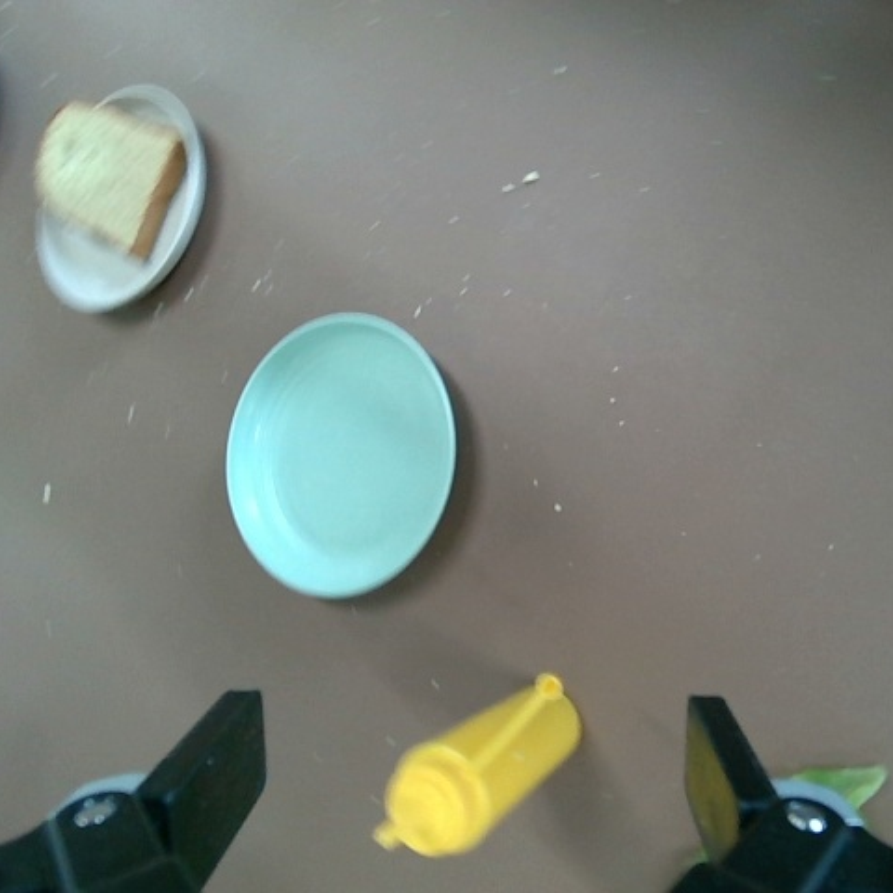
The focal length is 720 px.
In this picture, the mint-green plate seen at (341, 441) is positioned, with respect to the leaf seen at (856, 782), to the left.
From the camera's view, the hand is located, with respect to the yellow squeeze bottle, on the right.
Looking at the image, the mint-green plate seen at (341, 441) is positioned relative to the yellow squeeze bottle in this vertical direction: up.
